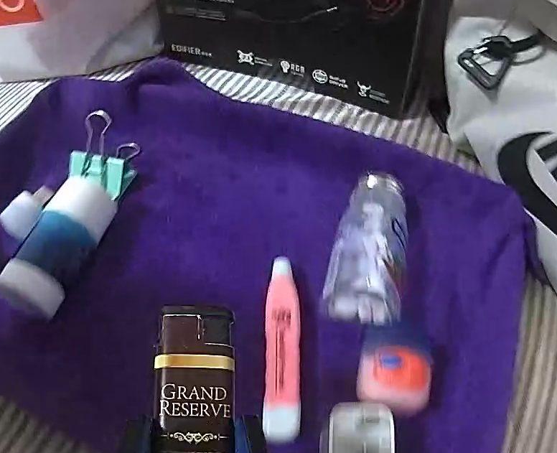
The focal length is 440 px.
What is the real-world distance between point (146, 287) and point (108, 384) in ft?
0.183

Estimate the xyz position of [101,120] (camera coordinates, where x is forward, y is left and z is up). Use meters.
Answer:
(0.251, 0.104, 0.069)

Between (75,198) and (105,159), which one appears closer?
(75,198)

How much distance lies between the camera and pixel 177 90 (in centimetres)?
28.3

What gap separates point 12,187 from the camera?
0.869 ft

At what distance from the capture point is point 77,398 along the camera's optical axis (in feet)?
0.593

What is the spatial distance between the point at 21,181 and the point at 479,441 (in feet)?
1.014

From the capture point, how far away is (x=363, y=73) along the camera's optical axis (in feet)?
1.033

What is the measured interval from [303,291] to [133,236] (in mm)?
101

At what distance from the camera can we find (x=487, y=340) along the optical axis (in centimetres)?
18.6

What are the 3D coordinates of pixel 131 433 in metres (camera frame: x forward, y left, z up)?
(0.095, 0.035, -0.050)

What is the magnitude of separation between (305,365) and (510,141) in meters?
0.175

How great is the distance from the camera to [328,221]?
0.823 feet

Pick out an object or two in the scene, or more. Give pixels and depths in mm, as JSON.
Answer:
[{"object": "brown lighter", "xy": [193, 439], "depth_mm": 104}]

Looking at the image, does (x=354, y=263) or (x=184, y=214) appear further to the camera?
(x=184, y=214)

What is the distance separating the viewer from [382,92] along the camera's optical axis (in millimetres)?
320

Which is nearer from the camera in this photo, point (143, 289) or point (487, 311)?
point (487, 311)

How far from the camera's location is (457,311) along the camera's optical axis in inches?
8.62
